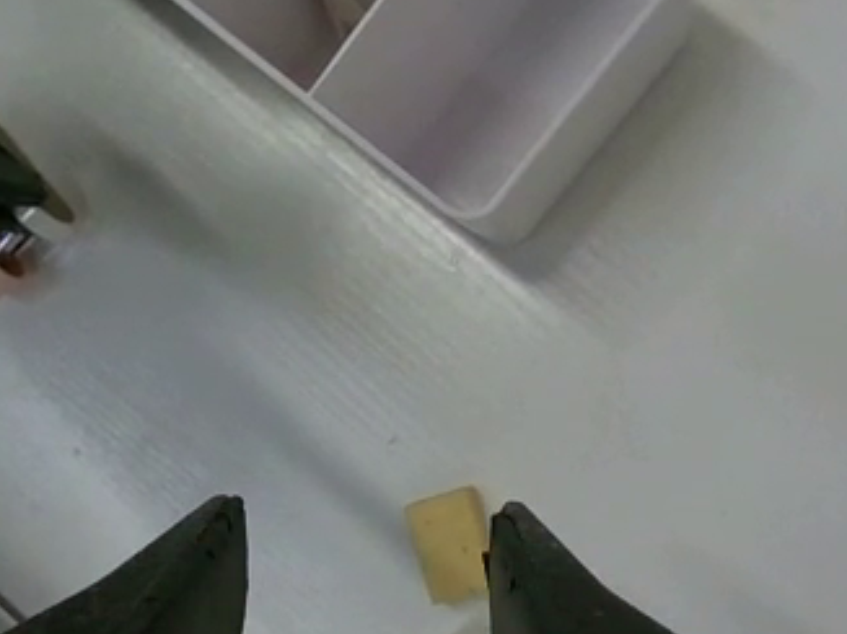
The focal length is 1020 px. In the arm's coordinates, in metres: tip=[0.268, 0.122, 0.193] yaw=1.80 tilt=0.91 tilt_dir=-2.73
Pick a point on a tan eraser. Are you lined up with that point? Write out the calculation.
Tan eraser: pixel (446, 526)
Where the gripper would land, going straight down: (522, 458)
Error right in the picture ≈ -0.022 m
Error up in the picture ≈ -0.020 m
Picture right, in the arm's axes = (cos(yaw), sin(yaw)) = (cos(1.80), sin(1.80)) = (-0.227, 0.974)
Picture up, in the arm's axes = (-sin(yaw), cos(yaw)) = (-0.974, -0.227)
Move = error right · picture right + error up · picture up = -0.022 · (-0.227, 0.974) + (-0.020) · (-0.974, -0.227) = (0.024, -0.017) m
Target = tip + move = (0.268, 0.122) + (0.024, -0.017) = (0.292, 0.105) m
Length of the move = √(0.024² + (-0.017)²) = 0.029 m
Lined up (within 0.02 m)? 0.029 ≥ 0.02, so no
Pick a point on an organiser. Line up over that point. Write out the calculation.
Organiser: pixel (540, 9)
Where the gripper would land, going straight down: (522, 458)
Error right in the picture ≈ 0.007 m
Error up in the picture ≈ 0.141 m
Picture right, in the arm's axes = (cos(yaw), sin(yaw)) = (cos(1.80), sin(1.80)) = (-0.227, 0.974)
Picture up, in the arm's axes = (-sin(yaw), cos(yaw)) = (-0.974, -0.227)
Move = error right · picture right + error up · picture up = 0.007 · (-0.227, 0.974) + 0.141 · (-0.974, -0.227) = (-0.139, -0.025) m
Target = tip + move = (0.268, 0.122) + (-0.139, -0.025) = (0.129, 0.097) m
Length of the move = √((-0.139)² + (-0.025)²) = 0.141 m
Lined up before moving (within 0.02 m)? 0.141 ≥ 0.02, so no
